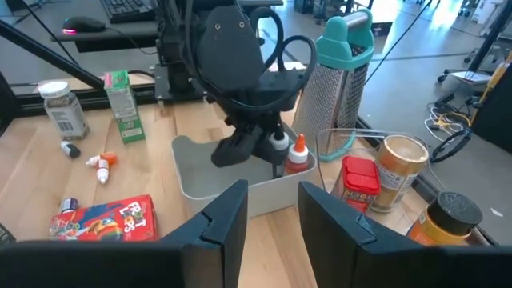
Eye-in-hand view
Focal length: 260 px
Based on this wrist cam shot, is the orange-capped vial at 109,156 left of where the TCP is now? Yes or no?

yes

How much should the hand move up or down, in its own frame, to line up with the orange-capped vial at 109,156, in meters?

Go 0.124 m down.

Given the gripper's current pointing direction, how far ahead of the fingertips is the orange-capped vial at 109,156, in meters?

0.327 m in the pointing direction.

